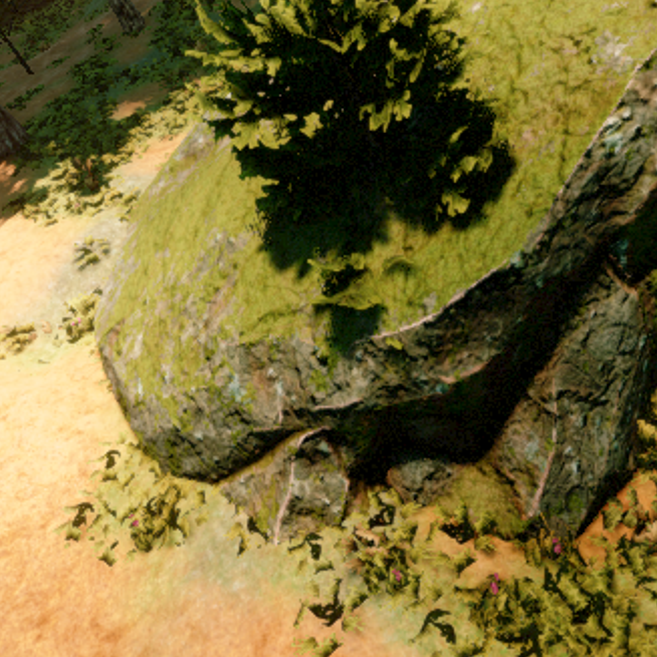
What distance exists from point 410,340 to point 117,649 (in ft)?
15.9

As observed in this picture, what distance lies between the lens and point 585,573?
659cm

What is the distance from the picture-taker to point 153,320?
9012 millimetres

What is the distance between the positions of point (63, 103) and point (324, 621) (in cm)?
1569

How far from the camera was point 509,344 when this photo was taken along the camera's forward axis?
6106mm

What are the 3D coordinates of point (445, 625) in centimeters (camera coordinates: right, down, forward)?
(115, 281, 661)

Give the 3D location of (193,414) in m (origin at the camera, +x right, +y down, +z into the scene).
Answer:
(-1.61, 0.99, 8.14)

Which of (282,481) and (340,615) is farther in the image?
(282,481)

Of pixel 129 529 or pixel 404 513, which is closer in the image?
pixel 404 513

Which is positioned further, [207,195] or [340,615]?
[207,195]

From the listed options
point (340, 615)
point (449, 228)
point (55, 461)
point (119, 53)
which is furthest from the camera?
point (119, 53)

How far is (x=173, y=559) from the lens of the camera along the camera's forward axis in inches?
321

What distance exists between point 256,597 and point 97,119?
13.4 meters

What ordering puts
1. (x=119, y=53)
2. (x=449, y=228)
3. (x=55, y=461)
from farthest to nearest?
(x=119, y=53) → (x=55, y=461) → (x=449, y=228)

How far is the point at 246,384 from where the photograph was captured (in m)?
7.52

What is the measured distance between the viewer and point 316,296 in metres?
6.98

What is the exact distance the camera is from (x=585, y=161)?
5.39 m

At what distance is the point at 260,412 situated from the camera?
7.52 m

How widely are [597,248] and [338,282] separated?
2.60 metres

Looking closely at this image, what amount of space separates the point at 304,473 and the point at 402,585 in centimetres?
154

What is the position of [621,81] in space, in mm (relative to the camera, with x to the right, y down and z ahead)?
(2622, -2204, 5342)

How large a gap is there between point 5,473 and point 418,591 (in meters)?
6.28

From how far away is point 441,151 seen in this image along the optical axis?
6.07 m
